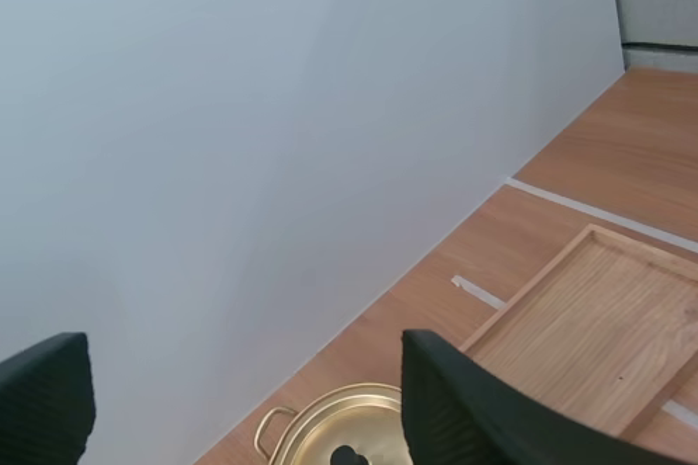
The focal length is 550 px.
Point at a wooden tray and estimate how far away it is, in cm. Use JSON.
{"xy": [604, 335], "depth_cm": 51.5}
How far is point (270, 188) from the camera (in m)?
0.56
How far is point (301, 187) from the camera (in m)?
0.58
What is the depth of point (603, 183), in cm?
65.8
